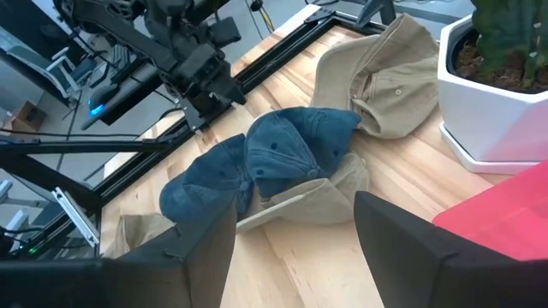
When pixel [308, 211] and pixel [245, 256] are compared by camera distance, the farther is pixel [245, 256].
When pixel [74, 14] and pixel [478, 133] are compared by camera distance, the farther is pixel [74, 14].
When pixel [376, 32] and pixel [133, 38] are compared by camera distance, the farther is pixel [376, 32].
